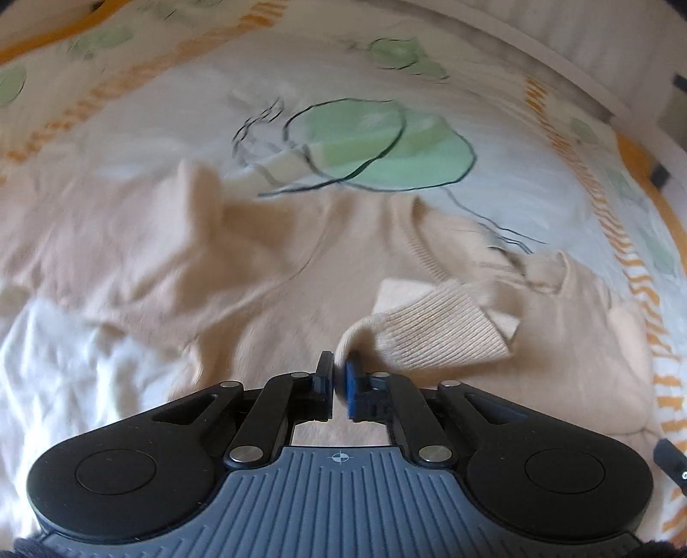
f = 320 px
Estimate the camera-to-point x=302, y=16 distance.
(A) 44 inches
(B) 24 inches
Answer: B
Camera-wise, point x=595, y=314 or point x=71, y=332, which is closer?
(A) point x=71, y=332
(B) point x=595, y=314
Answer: A
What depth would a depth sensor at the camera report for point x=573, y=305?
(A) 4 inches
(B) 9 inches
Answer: B
